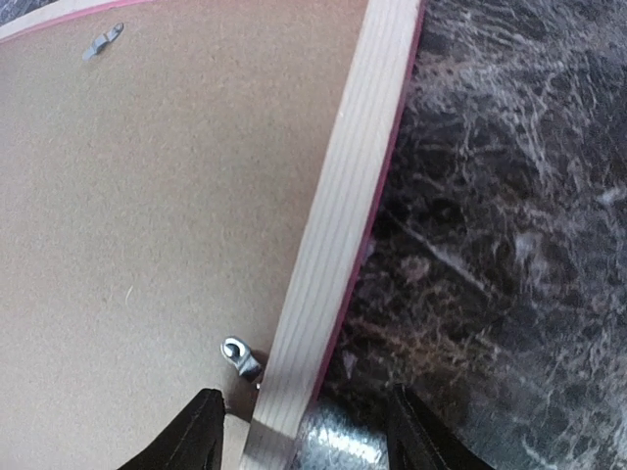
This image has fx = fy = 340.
the spot at (x=497, y=401)/the spot at (x=200, y=126) farther from lens: The spot at (x=200, y=126).
sensor-to-spot at (x=484, y=336) distance: 8.9 centimeters.
depth of the spot at (x=360, y=271): 10.0 centimeters.
the spot at (x=87, y=409) camera distance: 12.1 centimeters.
